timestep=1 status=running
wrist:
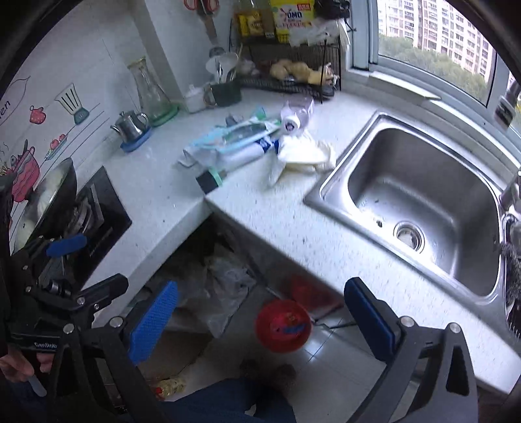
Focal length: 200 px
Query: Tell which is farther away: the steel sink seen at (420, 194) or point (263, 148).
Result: The steel sink seen at (420, 194), I'd say.
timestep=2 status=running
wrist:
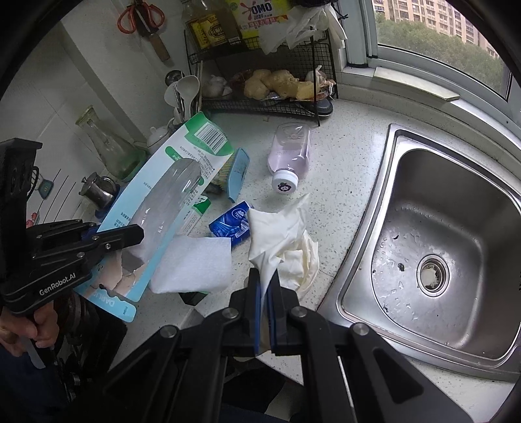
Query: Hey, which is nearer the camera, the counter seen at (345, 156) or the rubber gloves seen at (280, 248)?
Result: The rubber gloves sit closer.
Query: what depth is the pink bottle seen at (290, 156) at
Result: It's roughly 30.0 cm from the lens.
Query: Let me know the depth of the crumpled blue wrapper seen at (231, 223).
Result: Depth: 29.4 cm.
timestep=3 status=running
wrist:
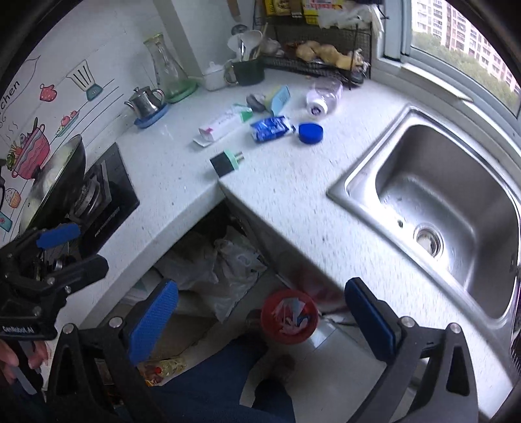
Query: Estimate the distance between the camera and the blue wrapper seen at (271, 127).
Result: 33.0 cm, roughly.
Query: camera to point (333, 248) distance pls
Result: That's 23.9 cm.
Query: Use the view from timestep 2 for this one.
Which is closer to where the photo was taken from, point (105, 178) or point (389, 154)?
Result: Point (389, 154) is closer.
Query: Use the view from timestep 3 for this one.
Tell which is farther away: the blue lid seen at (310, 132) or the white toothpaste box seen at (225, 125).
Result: The more distant is the white toothpaste box.
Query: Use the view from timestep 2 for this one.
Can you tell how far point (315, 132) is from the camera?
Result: Its depth is about 37.4 cm.
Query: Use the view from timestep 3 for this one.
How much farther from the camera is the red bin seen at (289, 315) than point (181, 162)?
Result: 36.3 cm, approximately.
